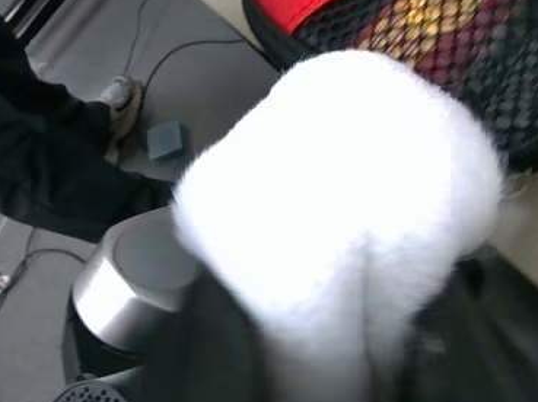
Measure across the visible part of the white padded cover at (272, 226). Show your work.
Real size ~ 3.4 cm
Opposite edges: (181, 176), (421, 309)
Apparent size = sqrt((421 - 181)**2 + (309 - 176)**2) = 274 px
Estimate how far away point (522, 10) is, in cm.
15.7
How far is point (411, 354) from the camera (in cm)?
6.2
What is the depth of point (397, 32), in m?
0.172
